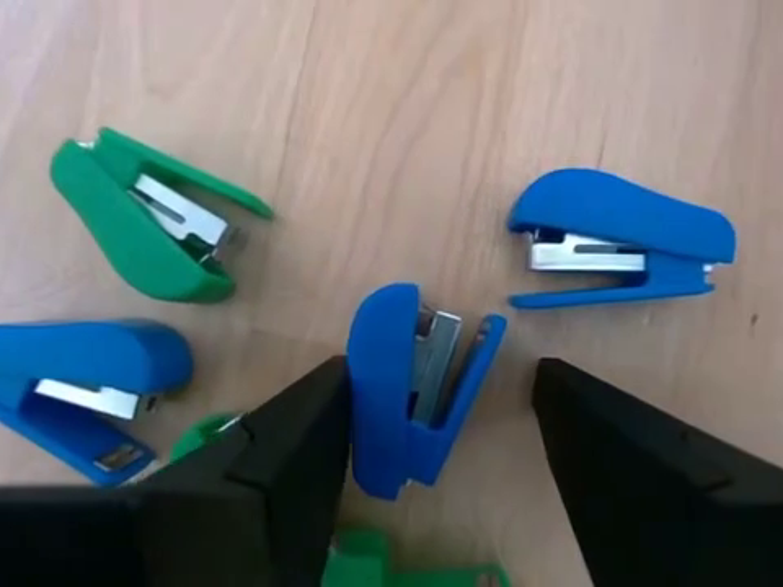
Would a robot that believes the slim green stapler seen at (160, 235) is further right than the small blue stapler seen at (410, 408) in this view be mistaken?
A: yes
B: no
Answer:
A
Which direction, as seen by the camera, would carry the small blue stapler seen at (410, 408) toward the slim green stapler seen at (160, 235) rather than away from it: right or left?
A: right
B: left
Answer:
B
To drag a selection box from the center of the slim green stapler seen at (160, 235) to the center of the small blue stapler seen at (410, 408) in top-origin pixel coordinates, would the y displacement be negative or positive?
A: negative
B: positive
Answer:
B
